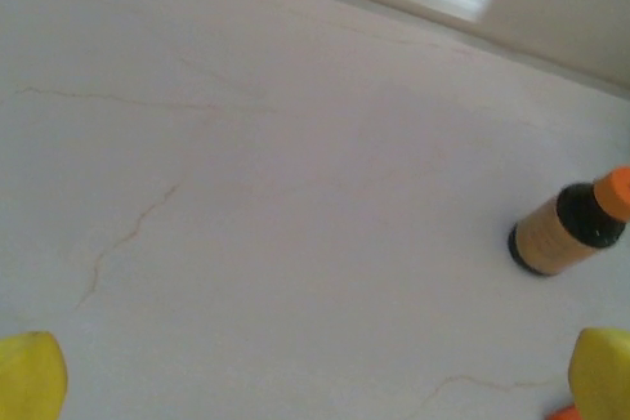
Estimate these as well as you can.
In the gripper's forward direction, the gap from the tips to the small brown bottle at pixel (582, 220) measures 7.4in.
The left/right gap between the gripper fingers and the small brown bottle at pixel (582, 220) measures 6.3in to the right.
